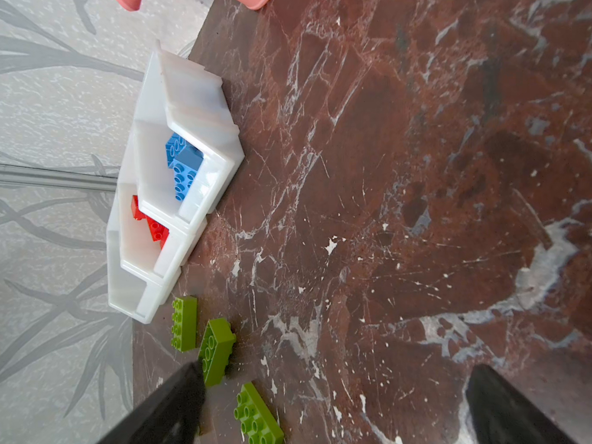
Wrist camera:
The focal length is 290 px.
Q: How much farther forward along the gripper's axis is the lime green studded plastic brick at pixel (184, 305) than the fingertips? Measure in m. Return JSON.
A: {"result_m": 0.239}
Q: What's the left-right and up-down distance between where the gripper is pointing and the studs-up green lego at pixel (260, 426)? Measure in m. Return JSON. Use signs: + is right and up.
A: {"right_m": -0.061, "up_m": -0.189}
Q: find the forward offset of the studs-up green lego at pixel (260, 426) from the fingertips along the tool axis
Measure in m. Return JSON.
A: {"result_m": 0.089}
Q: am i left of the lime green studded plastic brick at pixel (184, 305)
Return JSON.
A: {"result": false}
